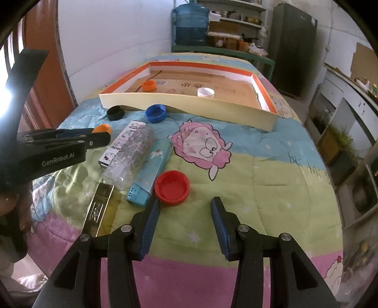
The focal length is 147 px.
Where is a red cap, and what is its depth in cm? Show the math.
Pixel: (172, 187)
Edge pixels: (154, 184), (189, 190)
Span in the image = √((189 − 154)² + (190 − 184)²) = 36 px
True span ≈ 3.1 cm
Distance from the camera = focal length × true span ÷ span in the image = 147 × 3.1 ÷ 36 = 12.7 cm
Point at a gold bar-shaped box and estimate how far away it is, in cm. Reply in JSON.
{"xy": [98, 209], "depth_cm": 10.3}
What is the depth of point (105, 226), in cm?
10.1
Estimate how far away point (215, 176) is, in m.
0.148
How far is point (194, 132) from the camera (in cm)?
18.7
